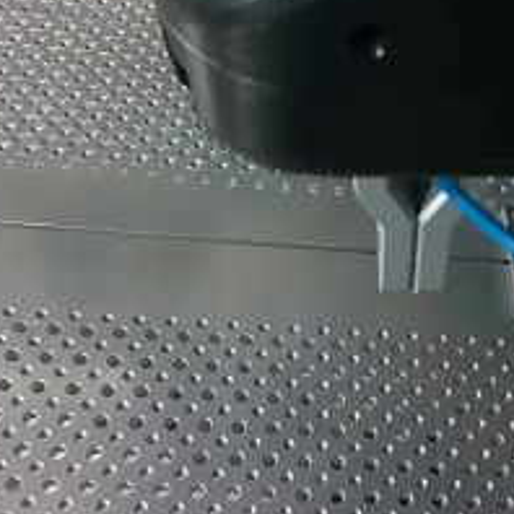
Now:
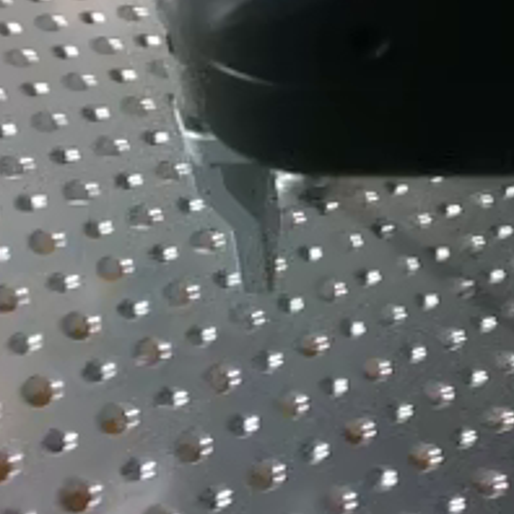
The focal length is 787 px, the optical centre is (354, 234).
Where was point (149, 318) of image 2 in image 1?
out of view
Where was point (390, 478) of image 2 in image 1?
out of view
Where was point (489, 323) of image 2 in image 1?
out of view
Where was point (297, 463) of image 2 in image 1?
out of view
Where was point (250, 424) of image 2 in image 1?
out of view
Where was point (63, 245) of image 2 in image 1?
out of view
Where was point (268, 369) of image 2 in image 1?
out of view
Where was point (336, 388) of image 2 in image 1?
out of view
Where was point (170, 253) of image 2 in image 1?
out of view
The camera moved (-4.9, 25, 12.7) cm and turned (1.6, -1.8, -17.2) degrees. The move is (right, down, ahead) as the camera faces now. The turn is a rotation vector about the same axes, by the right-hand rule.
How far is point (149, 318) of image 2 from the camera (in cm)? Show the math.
Match in image 1: out of view, so can't triangulate
Estimated depth ≈ 21.8 cm
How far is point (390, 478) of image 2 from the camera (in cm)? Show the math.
Match in image 1: out of view, so can't triangulate
Estimated depth ≈ 21.2 cm
